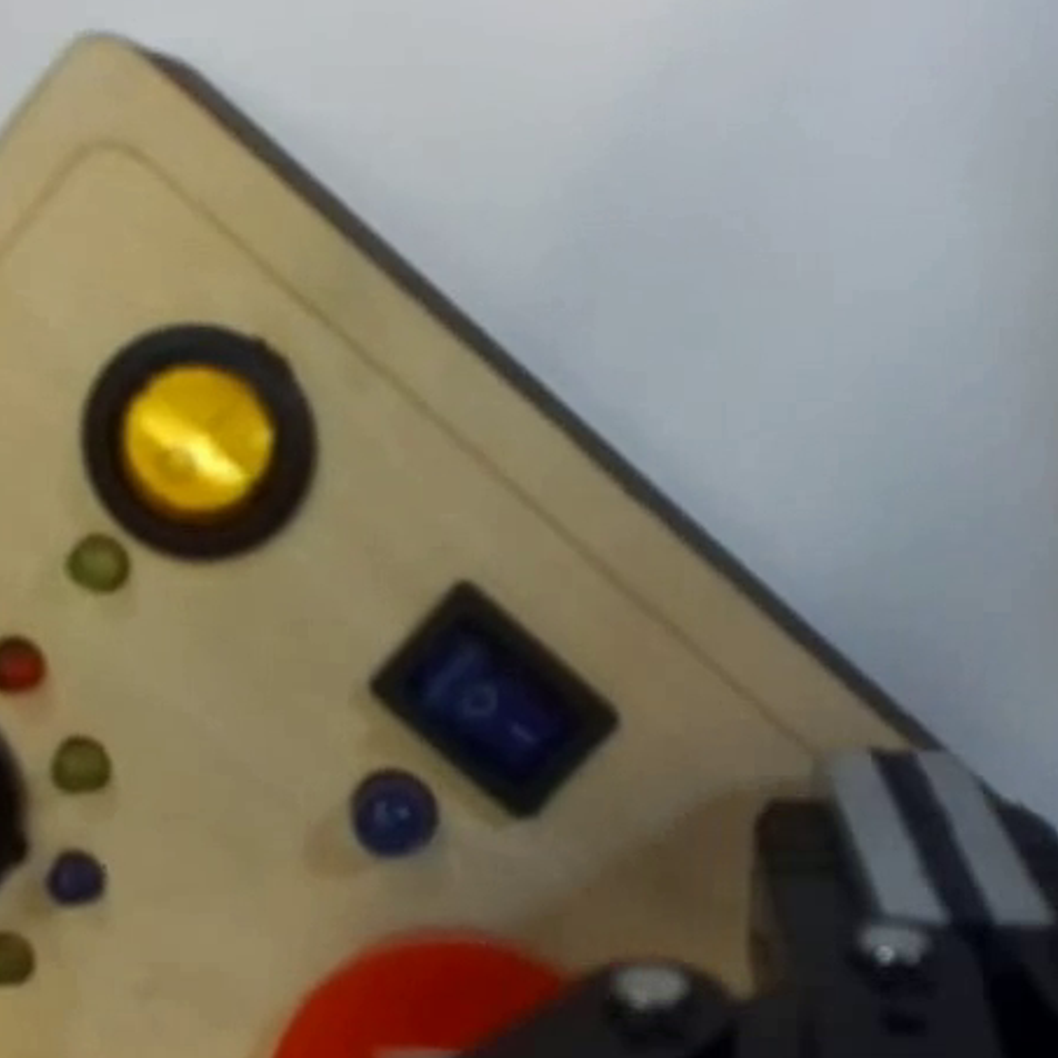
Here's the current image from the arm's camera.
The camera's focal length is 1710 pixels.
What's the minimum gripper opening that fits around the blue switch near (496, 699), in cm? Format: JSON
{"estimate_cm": 2.1}
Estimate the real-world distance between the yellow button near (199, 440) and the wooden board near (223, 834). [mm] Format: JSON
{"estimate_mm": 40}
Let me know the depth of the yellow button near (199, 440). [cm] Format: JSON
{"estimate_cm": 16.3}
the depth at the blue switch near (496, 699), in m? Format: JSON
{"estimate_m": 0.168}
